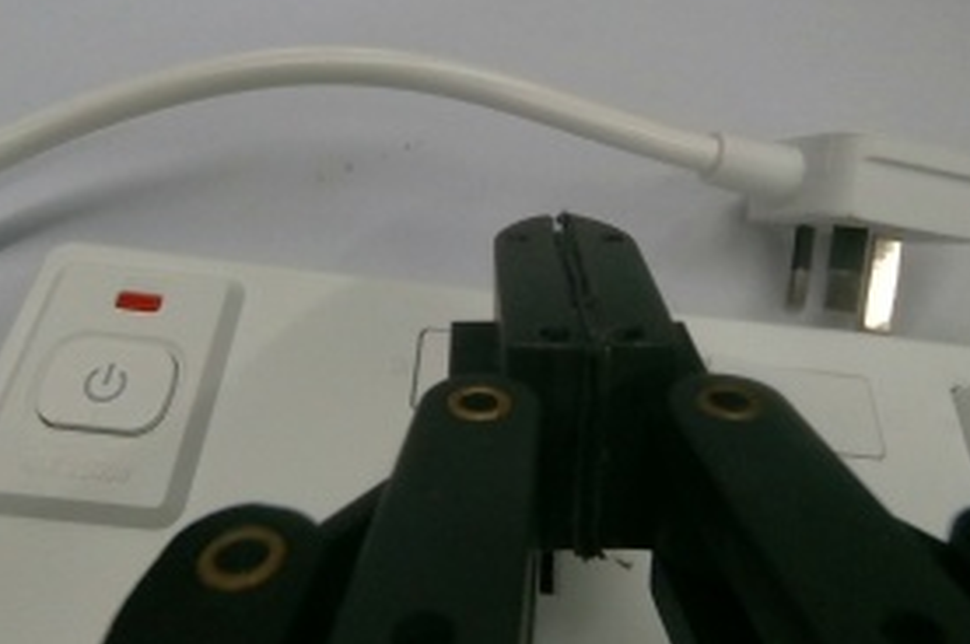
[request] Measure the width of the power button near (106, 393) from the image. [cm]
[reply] About 1.8 cm, judging by the image.
